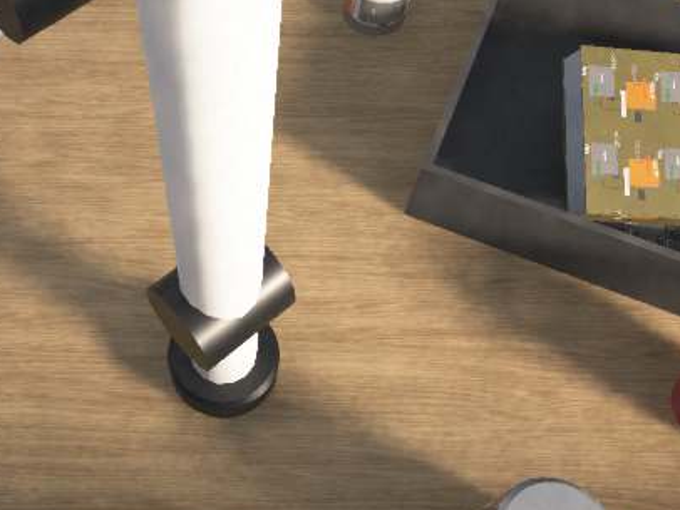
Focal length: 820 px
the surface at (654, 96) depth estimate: 701 mm
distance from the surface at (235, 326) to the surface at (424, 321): 231 mm
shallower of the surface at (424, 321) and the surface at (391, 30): the surface at (424, 321)
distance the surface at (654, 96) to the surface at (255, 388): 400 mm
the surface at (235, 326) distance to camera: 492 mm
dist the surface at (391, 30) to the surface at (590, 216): 270 mm
